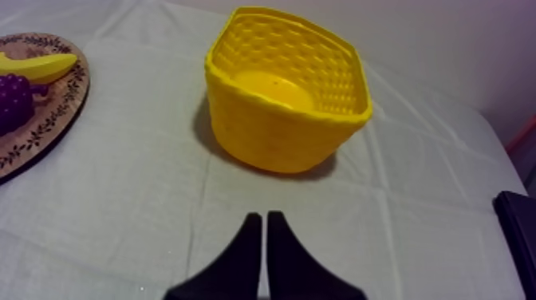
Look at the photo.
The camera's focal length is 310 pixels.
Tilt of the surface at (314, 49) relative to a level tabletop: 82 degrees
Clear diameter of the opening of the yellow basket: 8 inches
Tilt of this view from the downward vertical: 45 degrees
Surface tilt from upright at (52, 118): 83 degrees
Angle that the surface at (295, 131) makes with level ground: 83 degrees
